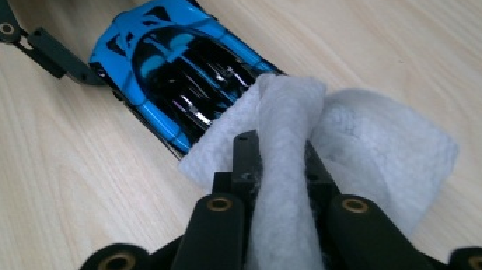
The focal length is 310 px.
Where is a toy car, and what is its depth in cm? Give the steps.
Position in the image: (177, 66)
Edges: (131, 110), (218, 23)
Apparent size = √((218 − 131)² + (110 − 23)²) = 123 px
Actual size ≈ 6.3 cm
Depth = focal length × actual size / apparent size = 310 × 6.3 / 123 = 15.9 cm
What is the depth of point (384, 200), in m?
0.105
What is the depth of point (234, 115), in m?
0.116
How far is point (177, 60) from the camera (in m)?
0.149
